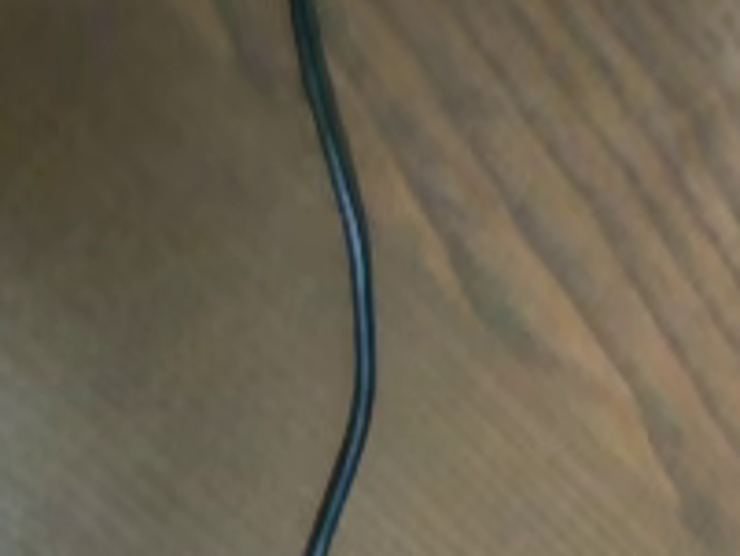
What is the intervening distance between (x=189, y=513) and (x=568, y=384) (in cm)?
9.7

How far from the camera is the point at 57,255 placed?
0.781 ft

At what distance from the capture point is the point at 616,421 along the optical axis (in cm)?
29.7

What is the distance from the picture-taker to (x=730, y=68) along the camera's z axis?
298 mm

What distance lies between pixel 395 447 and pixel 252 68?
0.295 ft

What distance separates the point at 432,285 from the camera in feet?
0.89

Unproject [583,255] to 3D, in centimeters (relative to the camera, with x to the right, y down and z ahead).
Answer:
(5.0, -0.4, 28.7)

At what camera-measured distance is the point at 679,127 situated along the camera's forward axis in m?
0.29

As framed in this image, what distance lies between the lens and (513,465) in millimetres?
286

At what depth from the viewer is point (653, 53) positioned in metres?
0.29

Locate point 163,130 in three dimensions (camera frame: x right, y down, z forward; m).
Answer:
(-0.042, -0.029, 0.245)

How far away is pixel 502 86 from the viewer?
0.27 metres

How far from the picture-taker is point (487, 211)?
0.28m

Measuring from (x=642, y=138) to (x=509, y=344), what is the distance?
58 millimetres

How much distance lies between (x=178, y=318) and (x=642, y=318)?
11.6 centimetres

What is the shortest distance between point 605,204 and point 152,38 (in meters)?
0.11

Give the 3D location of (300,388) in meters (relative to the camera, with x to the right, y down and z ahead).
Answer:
(-0.016, 0.025, 0.262)

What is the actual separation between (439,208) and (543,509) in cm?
7.9

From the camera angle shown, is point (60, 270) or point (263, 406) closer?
point (60, 270)
